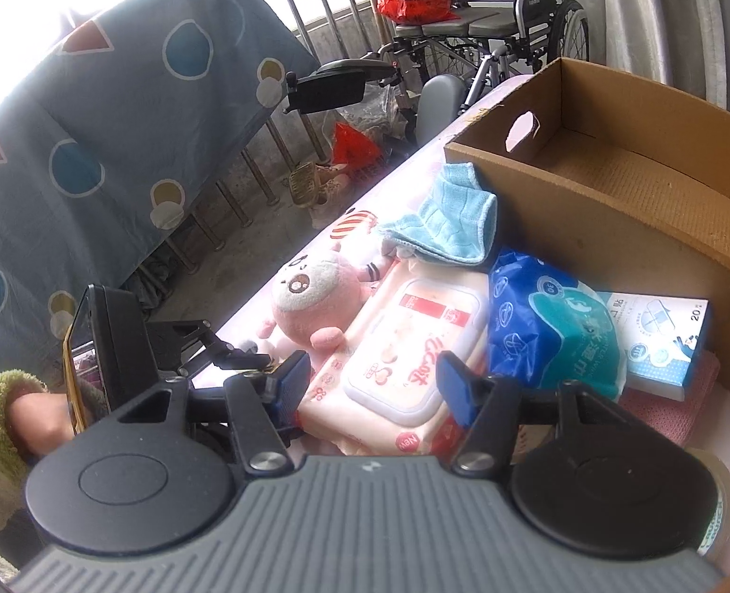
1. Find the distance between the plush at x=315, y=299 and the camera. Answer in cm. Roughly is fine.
28
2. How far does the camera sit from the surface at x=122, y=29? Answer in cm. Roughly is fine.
67
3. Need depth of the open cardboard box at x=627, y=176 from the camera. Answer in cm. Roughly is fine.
33
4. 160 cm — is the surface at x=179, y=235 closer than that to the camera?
yes
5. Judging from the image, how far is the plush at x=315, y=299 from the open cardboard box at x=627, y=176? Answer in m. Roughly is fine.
0.40
